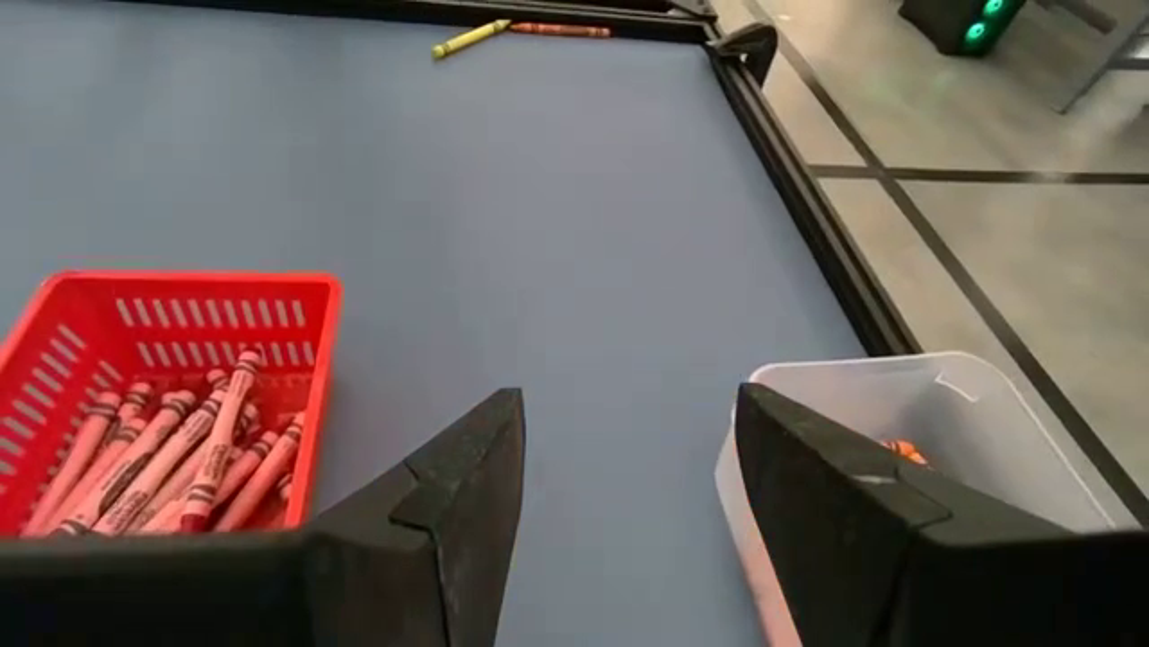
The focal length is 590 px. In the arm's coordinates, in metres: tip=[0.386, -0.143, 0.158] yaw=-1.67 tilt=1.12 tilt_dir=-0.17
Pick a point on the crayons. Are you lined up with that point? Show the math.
Crayons: pixel (153, 457)
Where the gripper would land if lowered straight down: below the picture
Gap right in the picture ~ -0.159 m
Gap up in the picture ~ 0.056 m
Picture right, in the arm's axes = (cos(yaw), sin(yaw)) = (cos(-1.67), sin(-1.67)) = (-0.099, -0.995)
Picture up, in the arm's axes = (-sin(yaw), cos(yaw)) = (0.995, -0.099)
Move = gap right * picture right + gap up * picture up = -0.159 * (-0.099, -0.995) + 0.056 * (0.995, -0.099) = (0.071, 0.153) m
Goal = tip + move = (0.386, -0.143) + (0.071, 0.153) = (0.457, 0.010) m
Length of the move = sqrt(0.071**2 + 0.153**2) = 0.169 m
Lined up (within 0.02 m)? 0.169 >= 0.02, so no
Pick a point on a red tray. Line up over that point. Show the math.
Red tray: pixel (171, 315)
Where the gripper would land if lowered straight down: below the picture
Gap right in the picture ~ -0.171 m
Gap up in the picture ~ 0.114 m
Picture right, in the arm's axes = (cos(yaw), sin(yaw)) = (cos(-1.67), sin(-1.67)) = (-0.099, -0.995)
Picture up, in the arm's axes = (-sin(yaw), cos(yaw)) = (0.995, -0.099)
Move = gap right * picture right + gap up * picture up = -0.171 * (-0.099, -0.995) + 0.114 * (0.995, -0.099) = (0.130, 0.159) m
Goal = tip + move = (0.386, -0.143) + (0.130, 0.159) = (0.516, 0.016) m
Length of the move = sqrt(0.130**2 + 0.159**2) = 0.205 m
Already lined up (within 0.02 m)? 0.205 >= 0.02, so no
